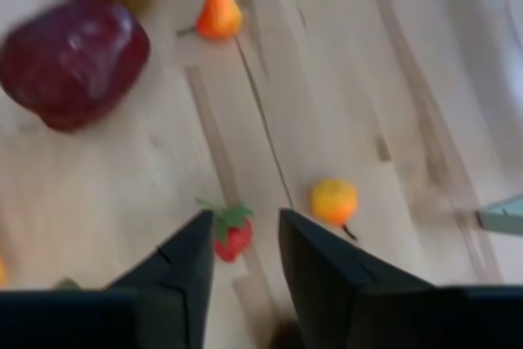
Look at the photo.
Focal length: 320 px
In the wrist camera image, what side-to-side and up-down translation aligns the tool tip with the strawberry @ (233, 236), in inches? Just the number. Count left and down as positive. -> 0.2, 2.0
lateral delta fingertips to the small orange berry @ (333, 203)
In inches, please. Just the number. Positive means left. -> -2.4
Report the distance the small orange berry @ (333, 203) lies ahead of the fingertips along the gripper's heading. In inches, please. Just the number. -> 3.6
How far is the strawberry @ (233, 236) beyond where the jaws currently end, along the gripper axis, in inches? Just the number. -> 2.9
